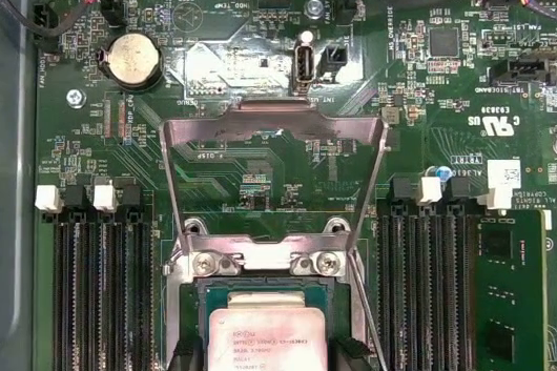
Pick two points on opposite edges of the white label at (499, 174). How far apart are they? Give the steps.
True size ≈ 1.3 cm
Opposite edges: (488, 174), (520, 174)
Size in the image = 520 - 488 = 32 px
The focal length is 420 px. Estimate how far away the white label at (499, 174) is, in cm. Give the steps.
Distance from the camera = focal length * true size / size in the image = 420 * 1.3 / 32 = 17.1 cm
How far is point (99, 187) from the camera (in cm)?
14.5
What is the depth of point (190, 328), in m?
0.158
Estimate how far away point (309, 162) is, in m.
0.163
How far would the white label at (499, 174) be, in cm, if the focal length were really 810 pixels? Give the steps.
Distance from the camera = focal length * true size / size in the image = 810 * 1.3 / 32 = 32.9 cm
